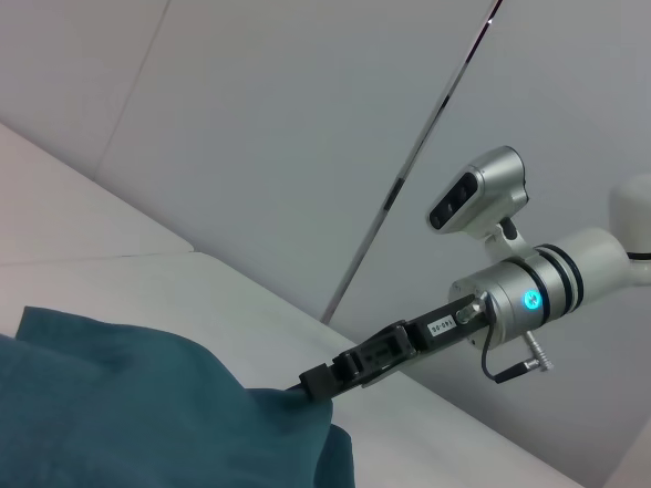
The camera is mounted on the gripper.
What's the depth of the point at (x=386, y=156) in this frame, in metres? 0.821 metres
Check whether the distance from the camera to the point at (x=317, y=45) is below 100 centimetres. Yep
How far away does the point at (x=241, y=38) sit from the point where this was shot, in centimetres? 86.6 centimetres
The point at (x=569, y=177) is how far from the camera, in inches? 30.1 inches
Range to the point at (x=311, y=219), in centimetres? 85.4 centimetres
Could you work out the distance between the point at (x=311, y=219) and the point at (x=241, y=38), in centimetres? 24.8 centimetres
